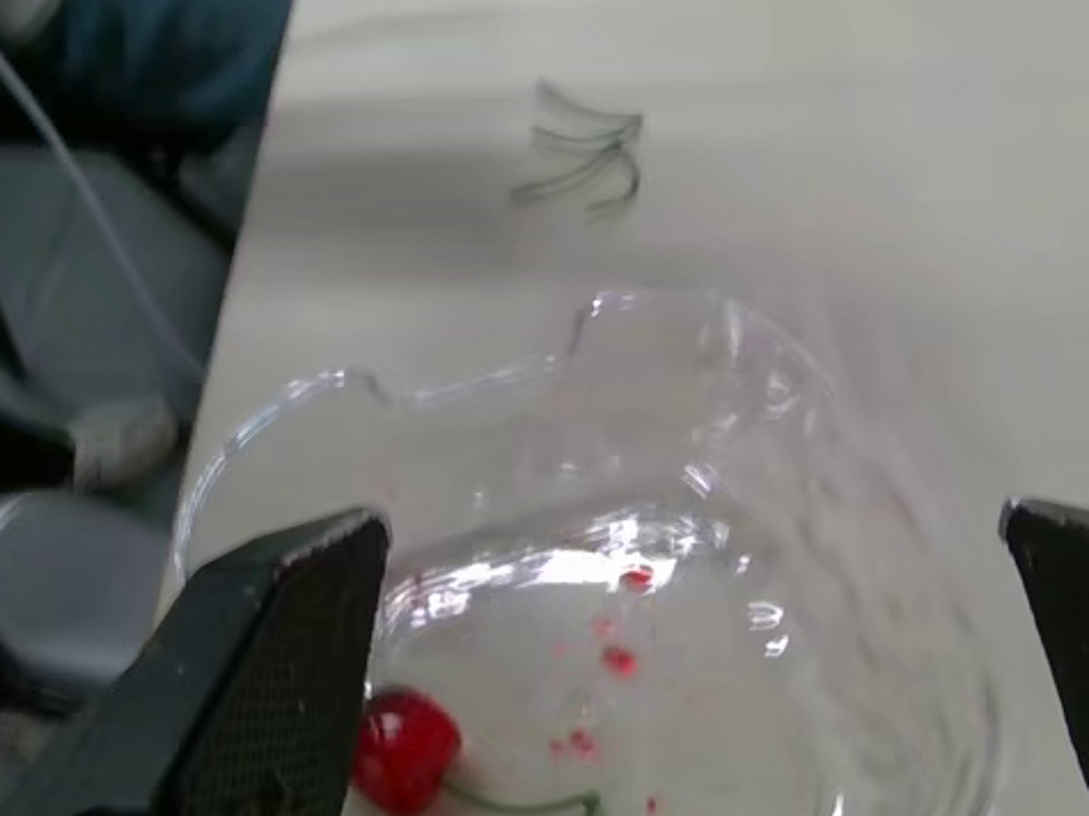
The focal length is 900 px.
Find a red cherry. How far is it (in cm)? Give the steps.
Pixel: (406, 732)
Opposite edges: (375, 802), (427, 697)
Span in the image = √((427 − 375)² + (802 − 697)²) = 117 px
Physical span ≈ 2.7 cm
Distance = focal length × physical span / span in the image = 900 × 2.7 / 117 = 20.8 cm
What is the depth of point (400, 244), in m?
0.35
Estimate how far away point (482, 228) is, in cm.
35.3
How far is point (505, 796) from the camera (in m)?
0.24
